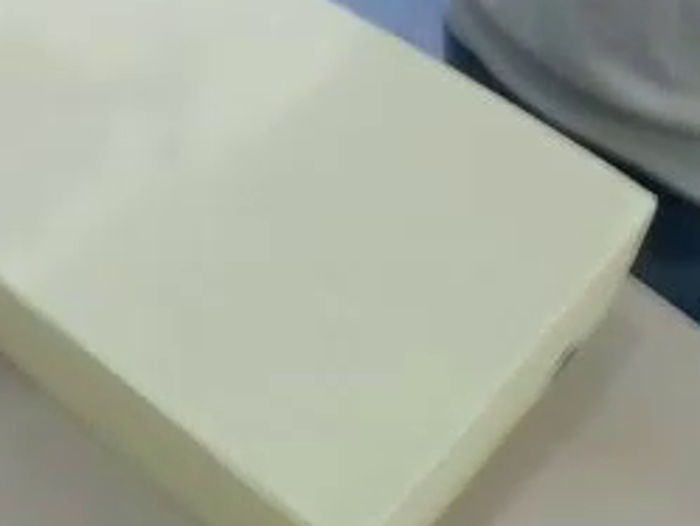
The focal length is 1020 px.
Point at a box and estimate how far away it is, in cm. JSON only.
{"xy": [290, 257], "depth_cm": 41.6}
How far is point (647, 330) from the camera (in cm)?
52.3
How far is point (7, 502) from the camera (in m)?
0.51
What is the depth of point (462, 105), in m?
0.44
